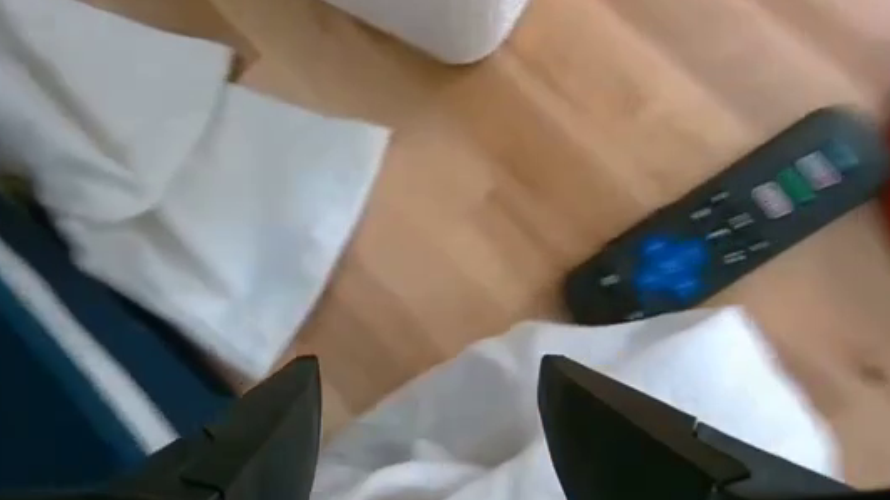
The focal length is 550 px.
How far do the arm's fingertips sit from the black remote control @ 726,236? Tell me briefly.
I estimate 17.2 centimetres.
